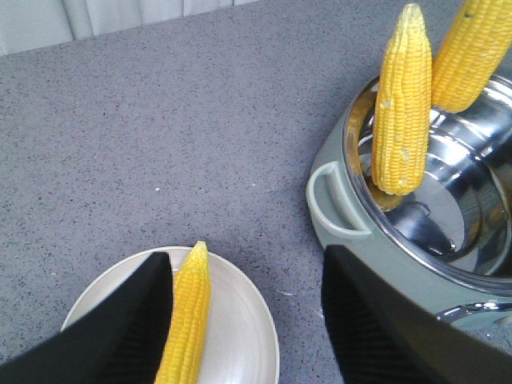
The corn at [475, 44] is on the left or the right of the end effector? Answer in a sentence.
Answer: Relative to the gripper, the corn at [475, 44] is on the right.
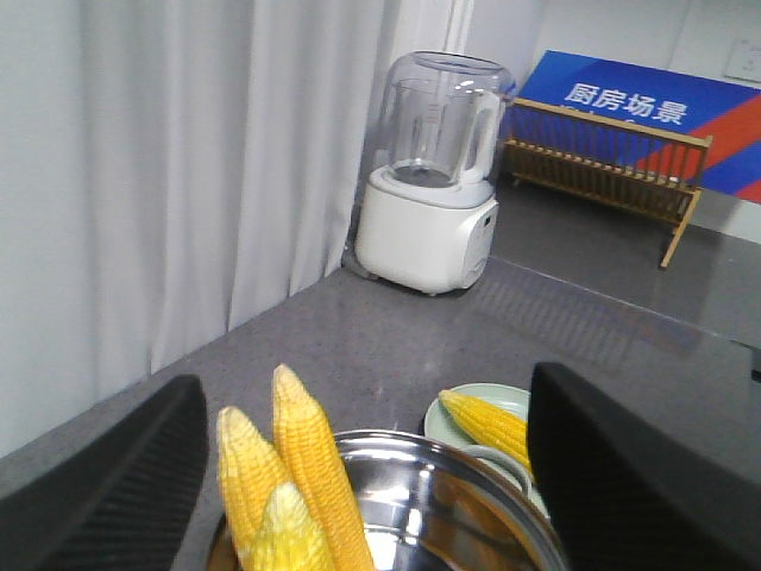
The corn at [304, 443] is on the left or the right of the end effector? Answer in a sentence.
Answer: Relative to the gripper, the corn at [304, 443] is on the left.
